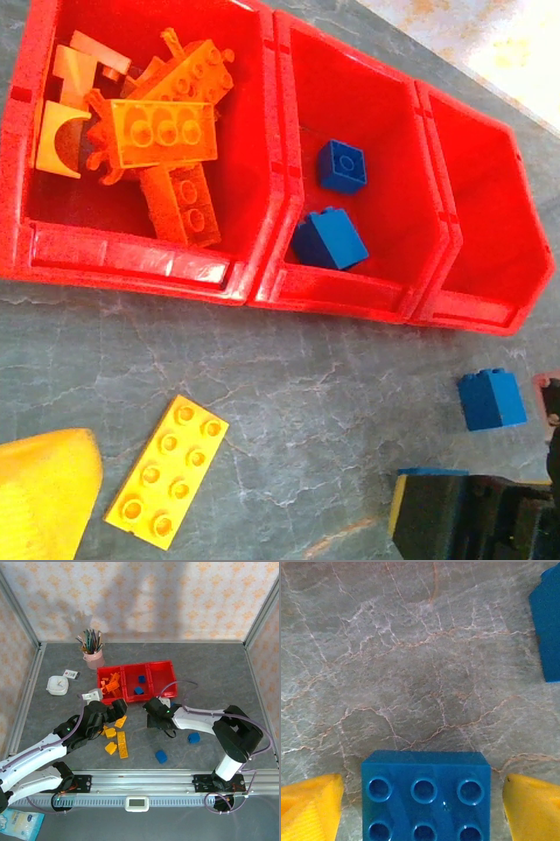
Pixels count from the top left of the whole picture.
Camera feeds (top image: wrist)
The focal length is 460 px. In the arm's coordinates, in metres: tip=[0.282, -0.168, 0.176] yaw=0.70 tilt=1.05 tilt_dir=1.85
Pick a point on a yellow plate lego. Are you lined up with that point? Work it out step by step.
Yellow plate lego: at (167, 470)
Spot straight below the gripper: (127, 483)
Offset right in the image ≈ 0.017 m
Offset up in the image ≈ 0.006 m
Image right, in the arm's axes = (cos(yaw), sin(yaw)) = (cos(0.70), sin(0.70)) = (0.765, 0.644)
Image up, in the arm's axes = (-sin(yaw), cos(yaw)) = (-0.644, 0.765)
Move = offset right · image right + offset up · image up = 0.017 · (0.765, 0.644) + 0.006 · (-0.644, 0.765) = (0.009, 0.016) m
Goal = tip + move = (0.282, -0.168) + (0.009, 0.016) = (0.291, -0.152) m
Distance to move = √(0.009² + 0.016²) = 0.018 m
Lined up (within 0.02 m)? 0.018 < 0.02, so yes
